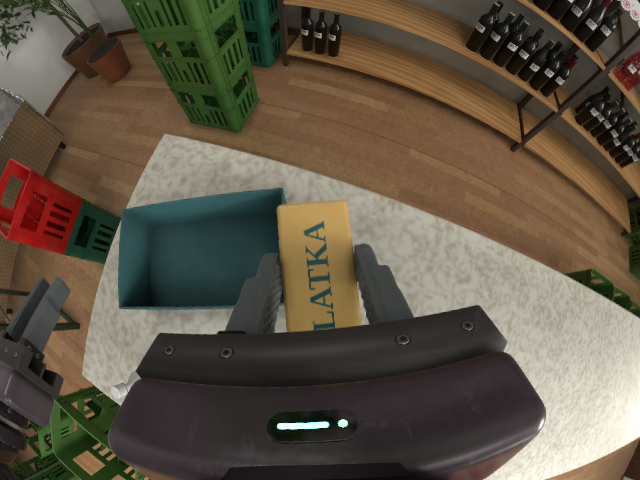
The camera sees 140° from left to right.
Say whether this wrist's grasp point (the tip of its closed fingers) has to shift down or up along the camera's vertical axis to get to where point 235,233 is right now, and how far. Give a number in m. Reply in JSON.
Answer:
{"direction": "up", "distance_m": 0.024}

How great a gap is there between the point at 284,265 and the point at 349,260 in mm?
39

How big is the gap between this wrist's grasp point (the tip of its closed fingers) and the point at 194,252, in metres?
0.285

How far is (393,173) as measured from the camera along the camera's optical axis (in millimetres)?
1270

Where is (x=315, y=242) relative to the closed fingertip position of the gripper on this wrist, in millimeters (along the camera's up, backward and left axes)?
(13, 6, 1)

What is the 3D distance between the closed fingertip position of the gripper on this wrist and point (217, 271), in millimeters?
258

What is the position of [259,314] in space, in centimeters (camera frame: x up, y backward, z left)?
(-3.1, -10.5, 2.5)

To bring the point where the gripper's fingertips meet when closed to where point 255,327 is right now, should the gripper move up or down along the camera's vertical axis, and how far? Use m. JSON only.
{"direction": "down", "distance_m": 0.020}

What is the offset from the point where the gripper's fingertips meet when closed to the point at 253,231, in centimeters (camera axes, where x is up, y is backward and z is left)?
(2.7, -22.1, 9.8)

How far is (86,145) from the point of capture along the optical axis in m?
1.257

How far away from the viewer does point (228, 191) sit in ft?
1.308

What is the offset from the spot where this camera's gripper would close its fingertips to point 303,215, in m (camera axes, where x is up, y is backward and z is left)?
(0.029, 0.003, 0.009)

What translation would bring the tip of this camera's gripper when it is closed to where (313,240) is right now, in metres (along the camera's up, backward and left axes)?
(0.014, 0.006, 0.002)

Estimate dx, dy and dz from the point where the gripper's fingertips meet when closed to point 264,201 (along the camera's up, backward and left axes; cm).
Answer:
(6.6, -18.2, 7.3)

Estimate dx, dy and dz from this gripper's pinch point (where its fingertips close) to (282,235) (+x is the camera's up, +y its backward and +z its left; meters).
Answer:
(0.017, 0.006, 0.021)

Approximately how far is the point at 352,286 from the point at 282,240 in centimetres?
5.0

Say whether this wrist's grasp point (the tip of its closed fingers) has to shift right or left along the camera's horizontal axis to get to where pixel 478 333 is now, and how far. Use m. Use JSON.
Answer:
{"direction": "right", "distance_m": 0.047}

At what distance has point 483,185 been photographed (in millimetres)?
1288

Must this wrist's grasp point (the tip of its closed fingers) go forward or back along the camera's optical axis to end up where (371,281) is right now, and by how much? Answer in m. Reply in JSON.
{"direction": "back", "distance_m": 0.044}

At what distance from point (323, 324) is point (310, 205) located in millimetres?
73
